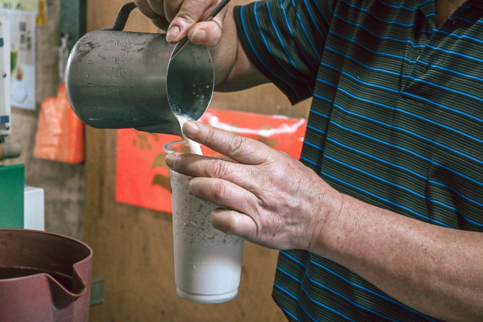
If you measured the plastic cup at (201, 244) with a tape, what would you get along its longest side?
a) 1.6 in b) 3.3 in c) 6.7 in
c) 6.7 in
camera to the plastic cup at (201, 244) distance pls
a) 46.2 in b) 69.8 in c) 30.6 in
c) 30.6 in
